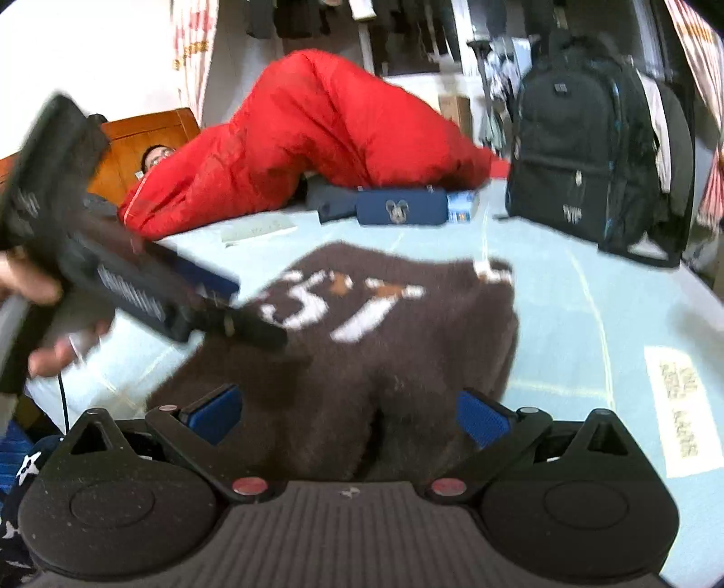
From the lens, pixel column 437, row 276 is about 29.5 centimetres away.
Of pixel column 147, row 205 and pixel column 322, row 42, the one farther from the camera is pixel column 322, row 42.
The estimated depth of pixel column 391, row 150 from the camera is 67.9 centimetres.
